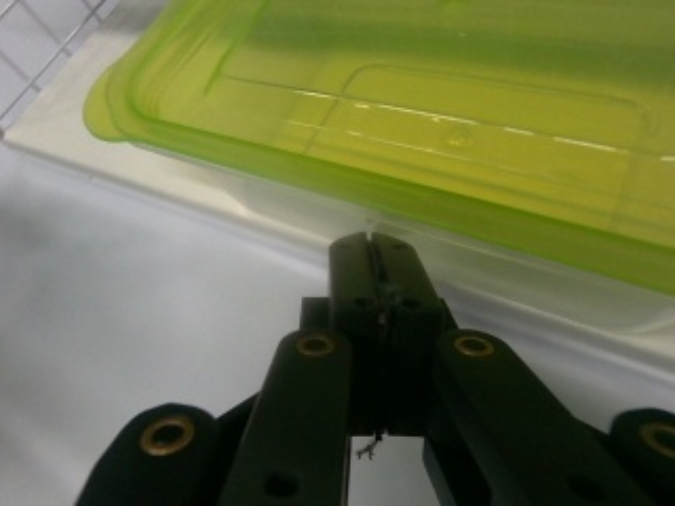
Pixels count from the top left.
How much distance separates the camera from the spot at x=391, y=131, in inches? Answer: 6.4 in
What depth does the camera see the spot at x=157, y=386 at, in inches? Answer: 5.6 in
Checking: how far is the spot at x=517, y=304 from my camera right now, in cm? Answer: 12.1 cm
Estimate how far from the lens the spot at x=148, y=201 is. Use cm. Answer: 18.1 cm
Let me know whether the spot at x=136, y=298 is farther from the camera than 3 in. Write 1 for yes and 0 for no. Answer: 1
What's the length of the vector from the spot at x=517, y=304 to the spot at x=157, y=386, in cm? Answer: 11.0 cm
